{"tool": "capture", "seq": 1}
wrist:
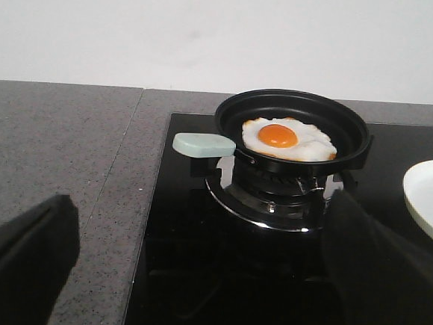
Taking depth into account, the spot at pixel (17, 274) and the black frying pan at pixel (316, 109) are 0.430 meters apart.
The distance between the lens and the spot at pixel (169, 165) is 0.468 meters.
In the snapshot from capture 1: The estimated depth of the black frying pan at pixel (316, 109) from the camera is 0.460 meters.
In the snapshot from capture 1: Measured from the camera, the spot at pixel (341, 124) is 0.434 meters away.
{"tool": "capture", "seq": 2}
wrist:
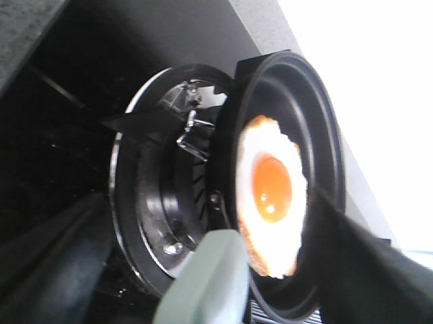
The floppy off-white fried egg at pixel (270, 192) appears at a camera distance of 0.204 meters.
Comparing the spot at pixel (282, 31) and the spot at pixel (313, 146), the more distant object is the spot at pixel (282, 31).
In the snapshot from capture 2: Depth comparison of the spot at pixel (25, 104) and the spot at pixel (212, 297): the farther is the spot at pixel (25, 104).
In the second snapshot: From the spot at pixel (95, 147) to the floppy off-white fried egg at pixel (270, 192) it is 0.107 meters.
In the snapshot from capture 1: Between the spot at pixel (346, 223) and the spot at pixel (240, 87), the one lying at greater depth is the spot at pixel (240, 87).
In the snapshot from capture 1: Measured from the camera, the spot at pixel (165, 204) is 0.406 meters away.
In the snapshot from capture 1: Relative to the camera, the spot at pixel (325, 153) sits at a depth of 0.378 meters.
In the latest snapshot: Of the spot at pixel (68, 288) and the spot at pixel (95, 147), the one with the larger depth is the spot at pixel (95, 147).
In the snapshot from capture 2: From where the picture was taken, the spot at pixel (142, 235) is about 0.201 meters away.
